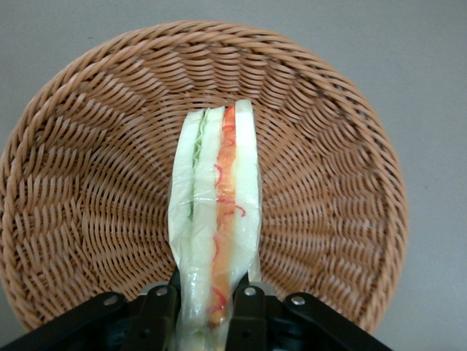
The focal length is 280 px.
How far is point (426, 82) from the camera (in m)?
0.25
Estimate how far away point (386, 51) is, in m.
0.24
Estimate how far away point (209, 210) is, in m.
0.14
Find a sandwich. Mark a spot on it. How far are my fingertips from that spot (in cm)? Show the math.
Where the fingertips would meet: at (214, 270), depth ~ 16.3 cm
Sandwich: at (219, 212), depth ~ 14.1 cm
Forward = object depth - fingertip depth = 14.1 - 16.3 = -2.2 cm
Right of the fingertips ~ 0.4 cm
Down from the fingertips ~ -3.6 cm
Total distance = sqrt(forward**2 + right**2 + down**2) = sqrt((-2.2)**2 + 0.4**2 + (-3.6)**2) = 4.2 cm
